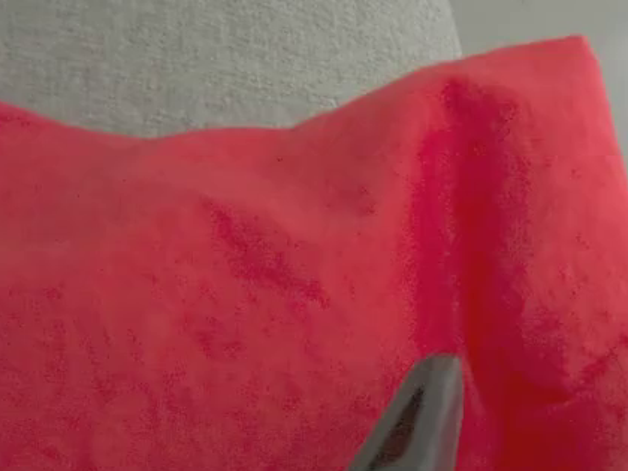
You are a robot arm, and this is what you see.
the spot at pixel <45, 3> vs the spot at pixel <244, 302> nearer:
spot at pixel <244, 302>
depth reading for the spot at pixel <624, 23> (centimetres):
88.1
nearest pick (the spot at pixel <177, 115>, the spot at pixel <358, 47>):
spot at pixel <177, 115>
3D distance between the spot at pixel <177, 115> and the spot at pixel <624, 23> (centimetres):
83.2
